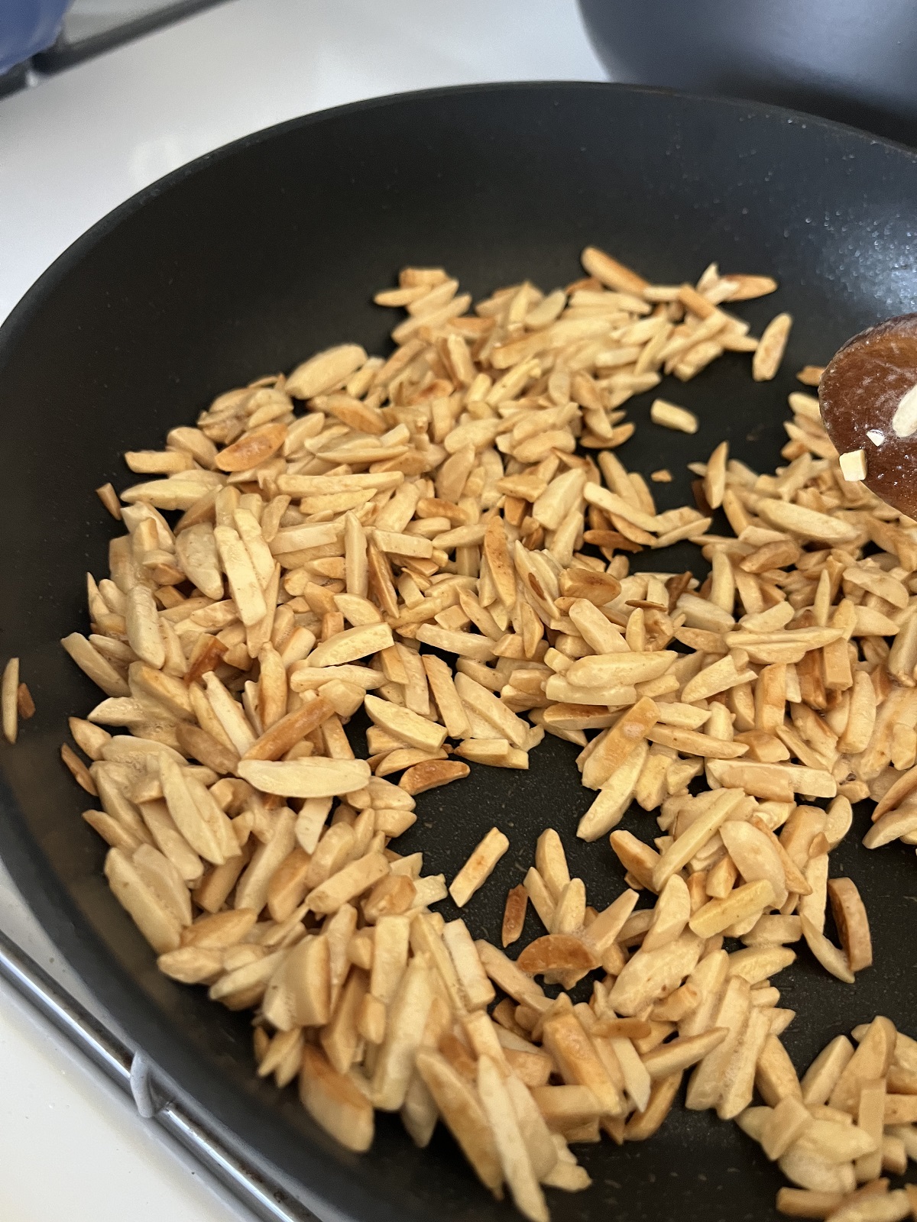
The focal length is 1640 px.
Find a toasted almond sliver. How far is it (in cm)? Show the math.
Pixel: (462, 1116)
Opposite edges: (427, 1050), (499, 1187)
Size in the image = √((499 − 427)² + (1187 − 1050)²) = 155 px
True size ≈ 2.0 cm
Distance = focal length × true size ÷ size in the image = 1640 × 2.0 ÷ 155 = 21.2 cm
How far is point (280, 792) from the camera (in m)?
0.246
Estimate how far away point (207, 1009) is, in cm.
22.5
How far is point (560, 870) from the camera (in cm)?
25.6
